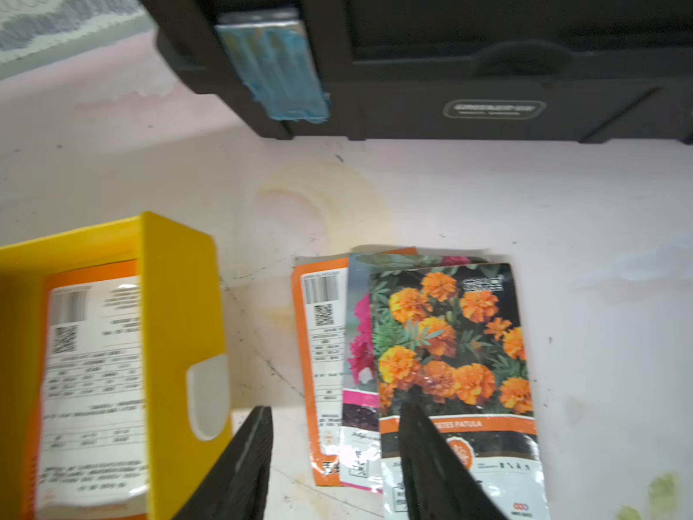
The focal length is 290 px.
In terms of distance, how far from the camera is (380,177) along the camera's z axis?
0.262 meters

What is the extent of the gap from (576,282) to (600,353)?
0.051 m

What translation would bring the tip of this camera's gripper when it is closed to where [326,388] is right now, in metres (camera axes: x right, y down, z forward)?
(-0.014, 0.051, 0.150)

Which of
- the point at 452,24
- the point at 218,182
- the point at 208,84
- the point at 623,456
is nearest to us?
the point at 452,24

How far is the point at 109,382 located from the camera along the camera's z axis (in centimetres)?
18.8

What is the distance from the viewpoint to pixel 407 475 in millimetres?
90

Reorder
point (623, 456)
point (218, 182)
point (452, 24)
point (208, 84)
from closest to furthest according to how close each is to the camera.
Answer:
point (452, 24), point (208, 84), point (623, 456), point (218, 182)

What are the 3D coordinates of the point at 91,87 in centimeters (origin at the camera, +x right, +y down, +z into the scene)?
(-29.8, -18.8, 32.2)

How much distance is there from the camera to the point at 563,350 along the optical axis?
0.230m

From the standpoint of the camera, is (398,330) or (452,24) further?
(398,330)

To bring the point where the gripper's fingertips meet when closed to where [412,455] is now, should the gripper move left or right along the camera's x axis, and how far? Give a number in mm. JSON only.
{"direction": "right", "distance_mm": 23}

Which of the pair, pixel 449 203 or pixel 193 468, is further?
pixel 449 203

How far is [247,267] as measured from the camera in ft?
0.891

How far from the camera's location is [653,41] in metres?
0.136

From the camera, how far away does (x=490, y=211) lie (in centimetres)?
24.6

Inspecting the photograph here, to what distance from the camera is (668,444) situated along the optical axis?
0.706 feet

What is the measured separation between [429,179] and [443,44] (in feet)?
0.379

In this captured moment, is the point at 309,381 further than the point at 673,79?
Yes

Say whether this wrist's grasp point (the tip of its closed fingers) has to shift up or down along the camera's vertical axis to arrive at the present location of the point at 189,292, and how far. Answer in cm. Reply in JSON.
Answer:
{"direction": "up", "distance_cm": 3.2}

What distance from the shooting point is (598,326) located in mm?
228

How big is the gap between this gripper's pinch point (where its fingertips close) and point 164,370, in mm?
88

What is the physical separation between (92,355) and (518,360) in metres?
0.302

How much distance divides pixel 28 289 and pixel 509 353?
360mm

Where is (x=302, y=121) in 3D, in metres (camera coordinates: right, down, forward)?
(-0.037, -0.107, 0.238)

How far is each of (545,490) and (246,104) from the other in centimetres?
34.5

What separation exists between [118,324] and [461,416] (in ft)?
0.829

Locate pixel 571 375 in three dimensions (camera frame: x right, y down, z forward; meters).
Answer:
(0.167, 0.080, 0.227)
